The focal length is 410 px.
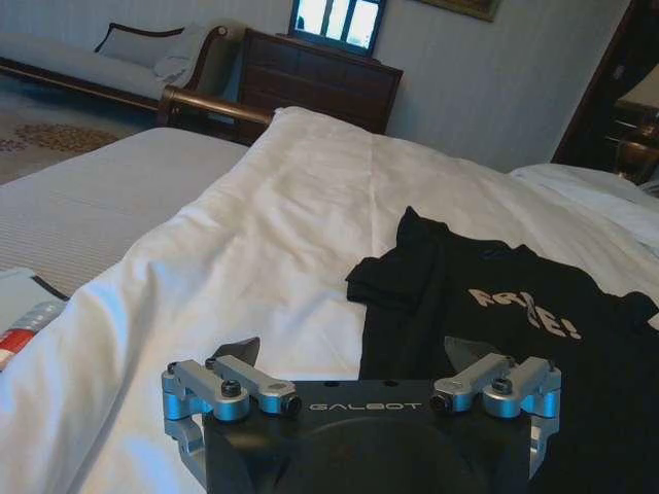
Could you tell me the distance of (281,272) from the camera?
0.49 m

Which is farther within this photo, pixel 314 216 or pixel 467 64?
pixel 467 64

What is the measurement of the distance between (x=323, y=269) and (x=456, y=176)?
0.86 meters

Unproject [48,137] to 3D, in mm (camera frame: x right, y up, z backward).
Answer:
(-1712, 695, -2439)

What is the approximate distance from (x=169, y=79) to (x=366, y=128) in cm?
146.1

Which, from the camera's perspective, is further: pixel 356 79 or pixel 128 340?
pixel 356 79

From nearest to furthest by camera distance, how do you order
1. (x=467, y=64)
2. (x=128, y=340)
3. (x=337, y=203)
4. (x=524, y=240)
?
(x=128, y=340) → (x=337, y=203) → (x=524, y=240) → (x=467, y=64)

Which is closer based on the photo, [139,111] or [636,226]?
[636,226]

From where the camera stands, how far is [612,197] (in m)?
1.25

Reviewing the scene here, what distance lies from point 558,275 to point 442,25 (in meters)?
3.20

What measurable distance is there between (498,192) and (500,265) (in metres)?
0.62

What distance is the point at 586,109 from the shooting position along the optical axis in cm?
329.1

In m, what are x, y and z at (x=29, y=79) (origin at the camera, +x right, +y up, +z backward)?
(-2.481, 1.417, -3.310)

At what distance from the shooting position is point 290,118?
1443 millimetres

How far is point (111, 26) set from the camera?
3267 mm

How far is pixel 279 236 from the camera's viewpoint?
0.57 metres

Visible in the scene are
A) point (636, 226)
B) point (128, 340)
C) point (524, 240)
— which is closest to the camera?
point (128, 340)

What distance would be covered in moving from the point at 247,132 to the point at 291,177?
8.322 feet

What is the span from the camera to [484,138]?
3.57 m

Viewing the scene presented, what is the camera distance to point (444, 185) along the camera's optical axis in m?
1.08

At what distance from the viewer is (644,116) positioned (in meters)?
2.31

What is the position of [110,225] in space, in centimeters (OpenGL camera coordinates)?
(-45.3, 5.4, -82.9)

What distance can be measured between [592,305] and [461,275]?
7.73 inches
